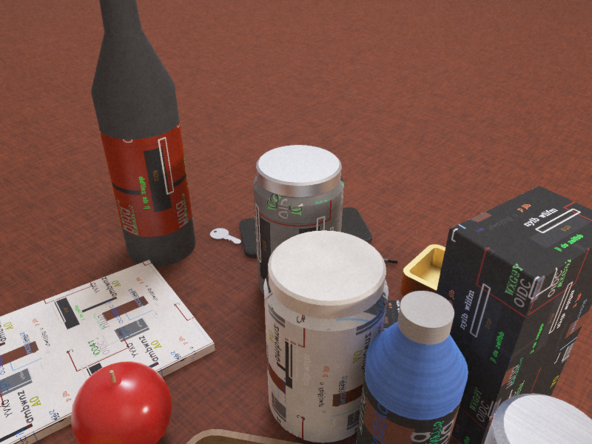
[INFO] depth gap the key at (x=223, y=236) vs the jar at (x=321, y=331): 11.2 inches
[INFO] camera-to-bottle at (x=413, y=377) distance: 11.3 inches
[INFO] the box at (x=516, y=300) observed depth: 11.5 inches
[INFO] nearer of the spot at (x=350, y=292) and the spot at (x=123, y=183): the spot at (x=350, y=292)
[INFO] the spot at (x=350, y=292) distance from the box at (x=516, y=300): 3.7 inches
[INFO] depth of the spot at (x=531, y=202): 13.5 inches
